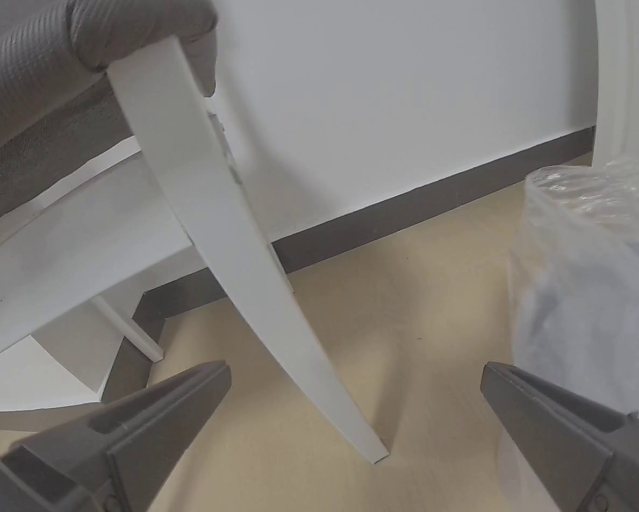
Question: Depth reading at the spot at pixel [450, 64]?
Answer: 0.455 metres

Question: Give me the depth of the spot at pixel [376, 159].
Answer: 0.551 metres

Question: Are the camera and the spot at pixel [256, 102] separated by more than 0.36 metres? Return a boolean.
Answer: True

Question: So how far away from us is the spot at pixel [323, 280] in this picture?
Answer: 0.607 metres

